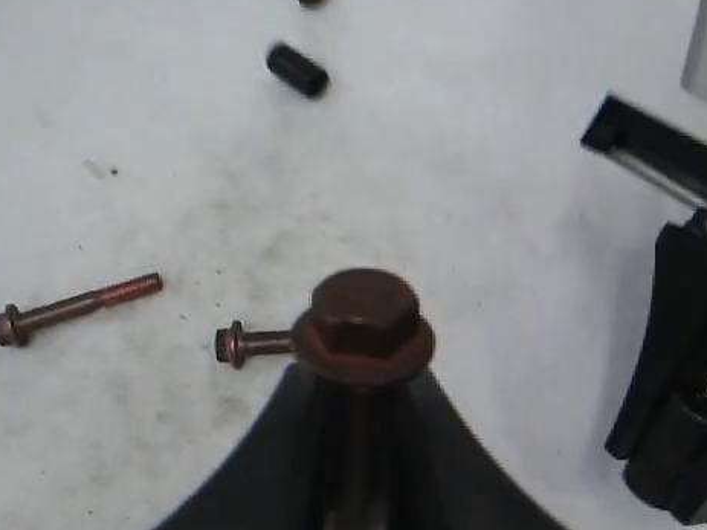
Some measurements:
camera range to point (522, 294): 0.330 meters.
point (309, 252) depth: 0.357 meters.
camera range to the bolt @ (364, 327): 0.094 meters.
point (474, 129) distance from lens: 0.384 meters.
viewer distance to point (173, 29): 0.457 meters.
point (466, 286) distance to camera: 0.336 meters.
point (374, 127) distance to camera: 0.394 meters.
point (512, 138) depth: 0.378 meters.
